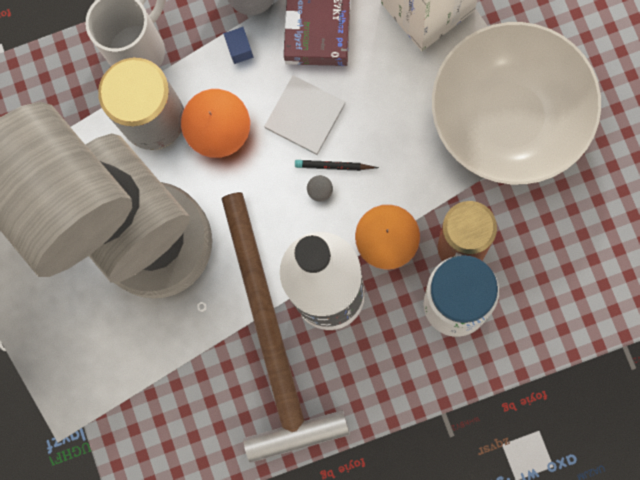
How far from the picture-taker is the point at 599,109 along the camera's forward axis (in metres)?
1.232

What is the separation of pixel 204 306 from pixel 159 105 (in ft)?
0.743

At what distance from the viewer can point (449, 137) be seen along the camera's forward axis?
125.9cm

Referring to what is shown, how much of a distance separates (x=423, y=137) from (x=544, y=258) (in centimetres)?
18.9

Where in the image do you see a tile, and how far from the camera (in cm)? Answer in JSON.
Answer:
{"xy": [305, 114], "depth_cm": 129.7}

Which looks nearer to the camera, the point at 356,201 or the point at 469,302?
the point at 469,302

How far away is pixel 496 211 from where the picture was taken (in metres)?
1.277

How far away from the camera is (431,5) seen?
46.56 inches

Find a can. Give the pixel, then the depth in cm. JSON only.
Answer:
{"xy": [467, 231], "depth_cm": 114.0}

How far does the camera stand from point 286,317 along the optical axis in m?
1.271

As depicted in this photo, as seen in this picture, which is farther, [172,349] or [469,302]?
[172,349]

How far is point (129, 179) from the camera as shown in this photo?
1.050 meters

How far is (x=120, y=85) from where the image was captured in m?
1.210

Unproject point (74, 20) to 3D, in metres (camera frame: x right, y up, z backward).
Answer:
(-0.445, 0.398, -2.108)

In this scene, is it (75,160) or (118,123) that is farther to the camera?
(118,123)

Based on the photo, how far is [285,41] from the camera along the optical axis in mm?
1292

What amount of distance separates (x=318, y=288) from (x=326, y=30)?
370mm

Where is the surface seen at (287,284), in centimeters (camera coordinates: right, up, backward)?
(-3.0, -4.1, -107.5)

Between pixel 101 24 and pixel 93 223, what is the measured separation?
1.419ft
